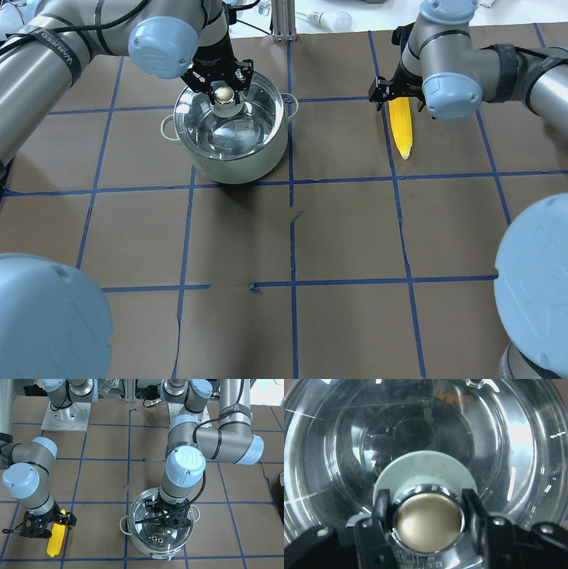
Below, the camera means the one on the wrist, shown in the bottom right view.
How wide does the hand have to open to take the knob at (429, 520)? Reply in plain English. The knob at (429, 520) is roughly 3.6 cm across.
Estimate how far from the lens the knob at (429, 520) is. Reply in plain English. The range from the camera to the knob at (429, 520) is 13.4 cm.
